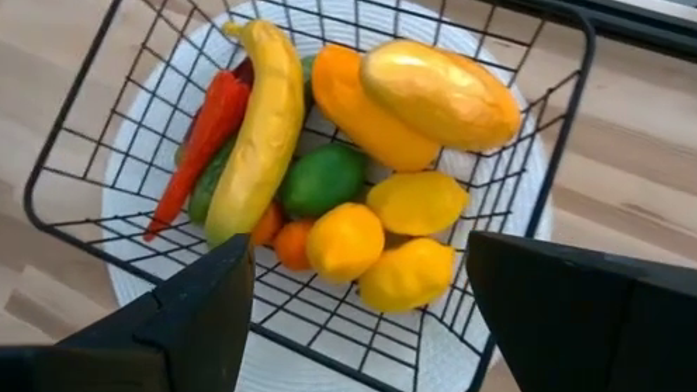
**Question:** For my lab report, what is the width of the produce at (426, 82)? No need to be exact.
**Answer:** around 5 cm

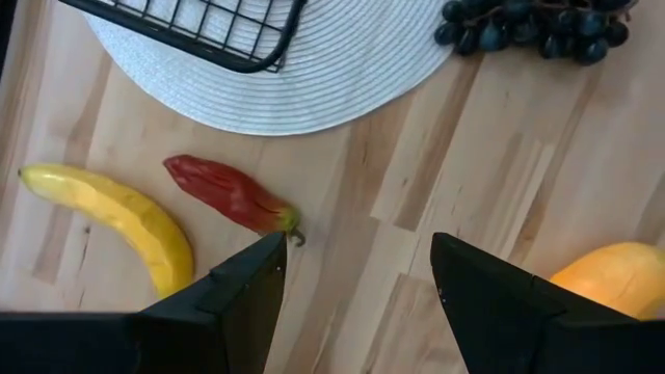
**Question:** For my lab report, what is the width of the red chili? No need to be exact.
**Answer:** around 4 cm

